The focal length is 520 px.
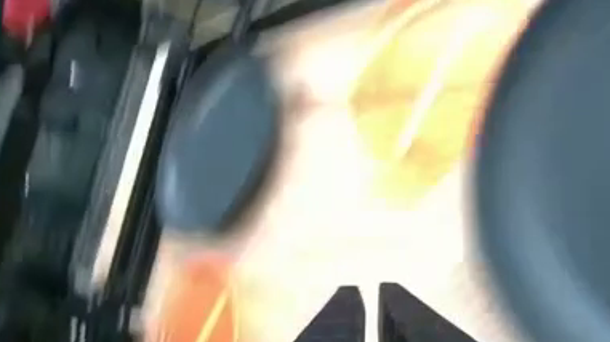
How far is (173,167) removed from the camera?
572mm

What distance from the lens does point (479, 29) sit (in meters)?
0.333

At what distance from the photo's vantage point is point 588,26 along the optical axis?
0.653 feet

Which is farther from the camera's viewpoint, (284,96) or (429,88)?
(284,96)

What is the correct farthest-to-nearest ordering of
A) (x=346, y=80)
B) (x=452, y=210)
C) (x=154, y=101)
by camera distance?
(x=154, y=101) > (x=346, y=80) > (x=452, y=210)

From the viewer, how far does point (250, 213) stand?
470 mm

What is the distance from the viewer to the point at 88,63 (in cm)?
346.4

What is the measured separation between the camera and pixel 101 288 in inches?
24.59

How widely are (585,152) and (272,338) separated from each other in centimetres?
27.3

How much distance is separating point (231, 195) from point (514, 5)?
0.280 meters

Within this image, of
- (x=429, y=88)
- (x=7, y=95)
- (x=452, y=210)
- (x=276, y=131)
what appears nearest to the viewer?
(x=452, y=210)

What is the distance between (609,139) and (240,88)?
0.405m

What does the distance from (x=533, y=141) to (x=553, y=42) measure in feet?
0.128

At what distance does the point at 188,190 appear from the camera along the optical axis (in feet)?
1.795

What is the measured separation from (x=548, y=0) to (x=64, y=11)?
2.722 m

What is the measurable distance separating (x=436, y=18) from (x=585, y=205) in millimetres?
218

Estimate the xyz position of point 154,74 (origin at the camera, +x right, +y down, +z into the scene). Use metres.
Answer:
(-0.213, -0.136, 0.759)

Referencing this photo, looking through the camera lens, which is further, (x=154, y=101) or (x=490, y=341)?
(x=154, y=101)

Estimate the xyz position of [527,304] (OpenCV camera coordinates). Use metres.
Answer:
(0.089, 0.054, 0.202)

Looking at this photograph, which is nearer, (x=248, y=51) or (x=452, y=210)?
(x=452, y=210)

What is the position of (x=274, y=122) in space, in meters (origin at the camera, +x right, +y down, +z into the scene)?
(-0.027, -0.043, 0.476)

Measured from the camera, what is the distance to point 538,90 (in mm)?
205

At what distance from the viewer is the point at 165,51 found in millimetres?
728
